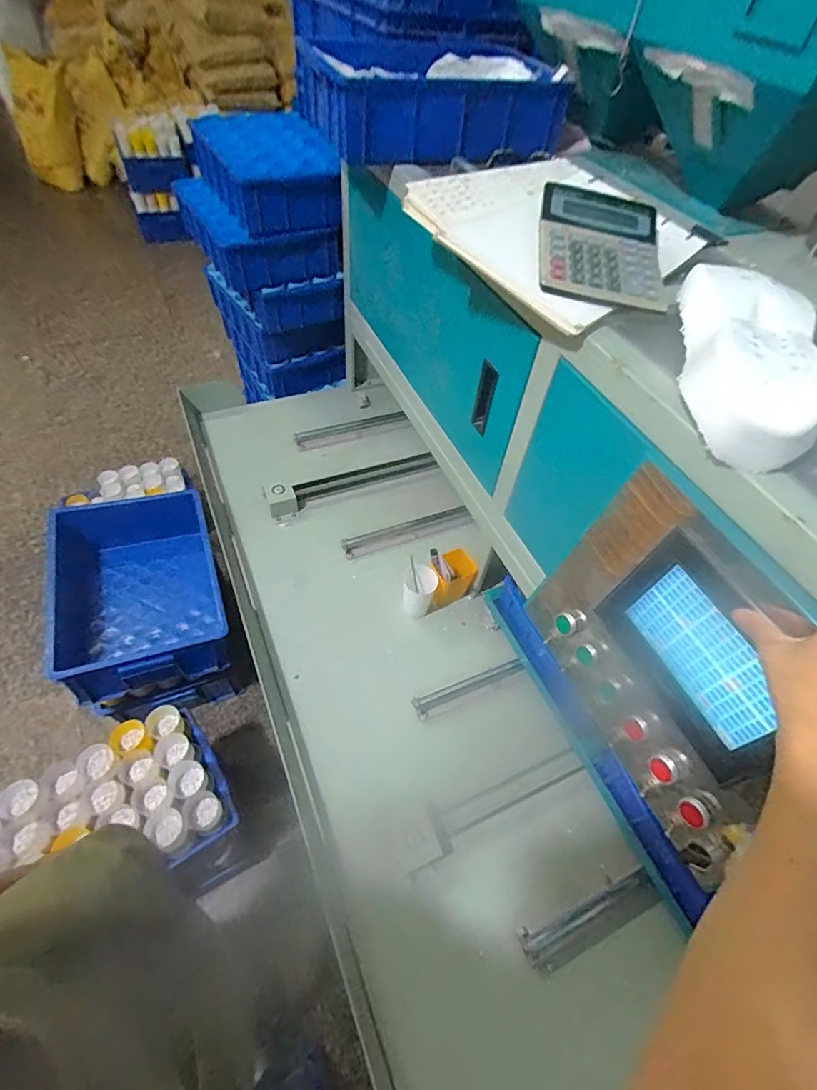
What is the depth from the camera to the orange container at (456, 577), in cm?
98.1
